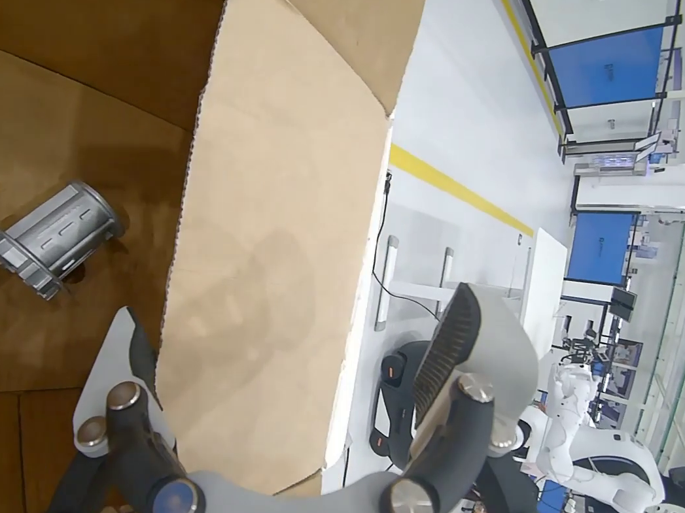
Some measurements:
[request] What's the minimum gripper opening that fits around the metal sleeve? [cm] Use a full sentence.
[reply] The real width of the metal sleeve is roughly 4.2 cm.
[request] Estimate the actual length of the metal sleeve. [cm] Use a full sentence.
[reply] The longest measurement of the metal sleeve is around 6.5 cm.
